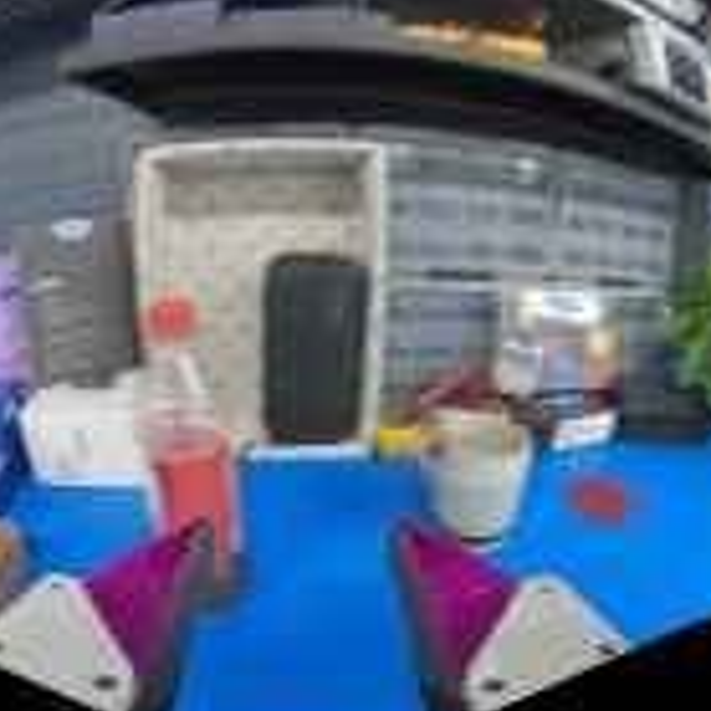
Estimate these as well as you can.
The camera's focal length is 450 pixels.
Q: Please report the distance between the lens and the blue counter at column 314, row 621. Use m. Round it.
A: 0.29 m
Q: Determine whether point column 585, row 23 is positioned at a distance of less than 0.3 m from the camera. (yes/no)
A: No
Q: Is the shelf at column 365, row 53 farther from the camera than point column 626, row 396? (yes/no)
A: No
Q: Estimate depth: the small metal cup at column 483, row 478. Use m. Round it.
A: 0.34 m
Q: Looking at this photo, would you say point column 355, row 319 is nearer to the camera than point column 391, row 258? (yes/no)
A: Yes
Q: Tell me how far into the scene point column 350, row 186 sits, measured from the camera. Use m. Round it.
A: 0.49 m
